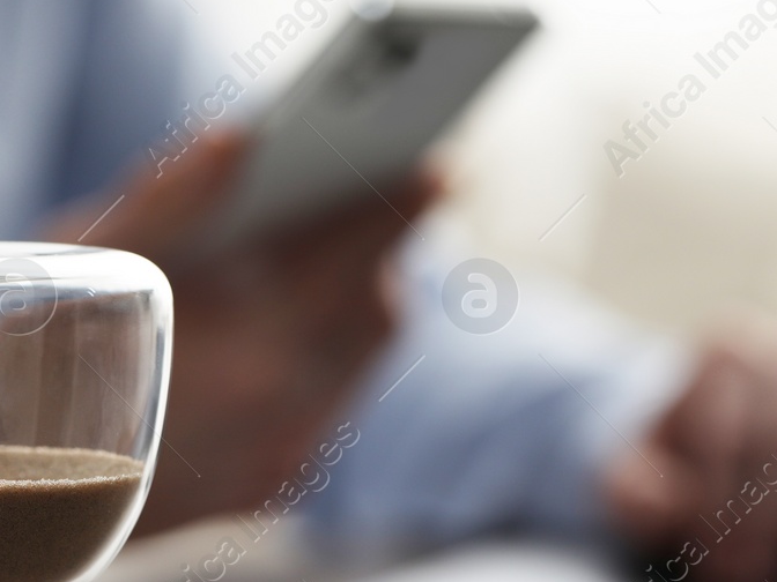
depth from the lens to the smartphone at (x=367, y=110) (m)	0.684
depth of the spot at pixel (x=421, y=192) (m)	0.771
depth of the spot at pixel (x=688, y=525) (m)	0.831
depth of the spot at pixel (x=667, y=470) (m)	0.849
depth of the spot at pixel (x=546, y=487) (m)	0.929
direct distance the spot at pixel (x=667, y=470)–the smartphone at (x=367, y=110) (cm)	21.1
